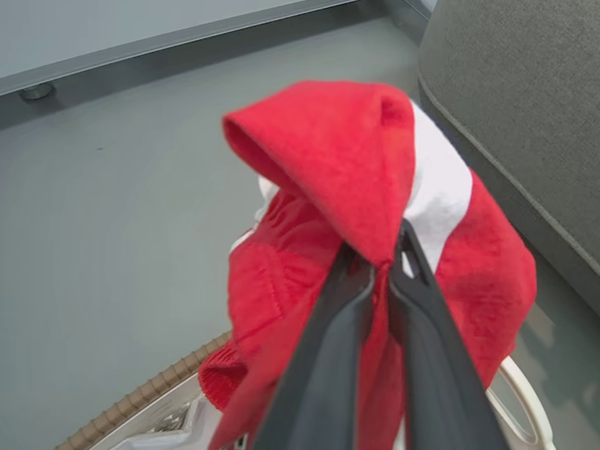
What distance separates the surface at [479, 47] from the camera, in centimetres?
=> 33.1 cm
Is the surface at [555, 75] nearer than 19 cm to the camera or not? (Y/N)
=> N
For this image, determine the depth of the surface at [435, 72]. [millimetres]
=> 398 mm
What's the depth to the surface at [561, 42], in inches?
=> 10.3 in
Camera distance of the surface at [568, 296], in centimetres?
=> 43.2 cm
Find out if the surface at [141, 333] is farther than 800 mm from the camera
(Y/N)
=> N
